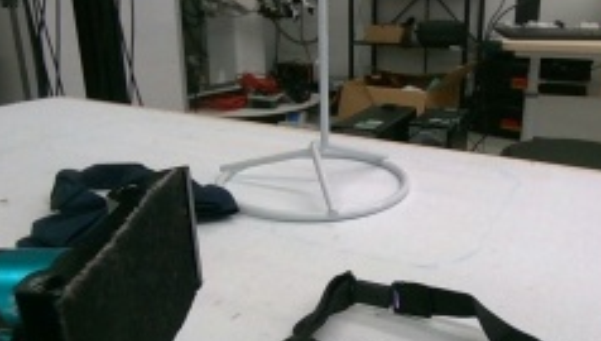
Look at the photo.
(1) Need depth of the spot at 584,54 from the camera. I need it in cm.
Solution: 128cm.
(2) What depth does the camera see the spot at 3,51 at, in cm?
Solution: 221cm.
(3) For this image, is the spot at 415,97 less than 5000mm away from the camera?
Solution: Yes.
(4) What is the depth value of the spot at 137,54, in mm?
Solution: 2462mm.
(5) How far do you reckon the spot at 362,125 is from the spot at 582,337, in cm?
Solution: 153cm.
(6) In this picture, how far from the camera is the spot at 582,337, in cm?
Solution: 21cm.
